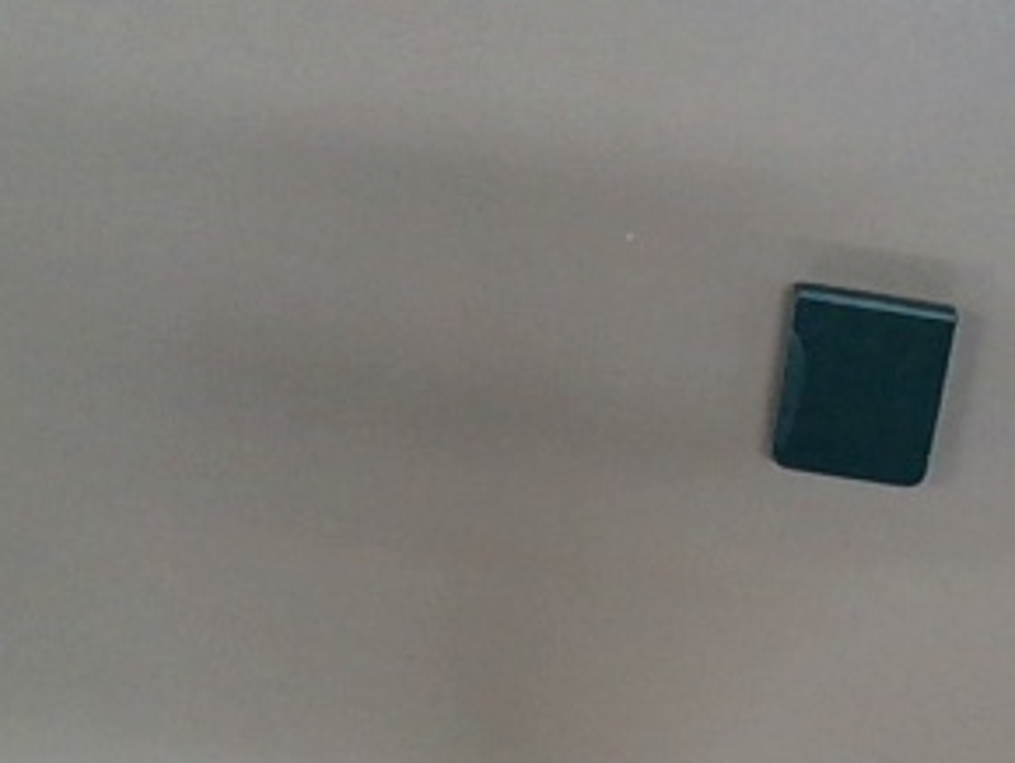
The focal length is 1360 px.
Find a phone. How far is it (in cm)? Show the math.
Location: (862, 390)
Opposite edges: (846, 476), (876, 297)
Size in pixels = sqrt((876 - 846)**2 + (476 - 297)**2) = 181 px
True size ~ 8.4 cm
Distance from the camera = focal length * true size / size in pixels = 1360 * 8.4 / 181 = 63.1 cm
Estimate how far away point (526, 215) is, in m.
0.610
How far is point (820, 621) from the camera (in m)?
0.659
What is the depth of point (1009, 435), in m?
0.618
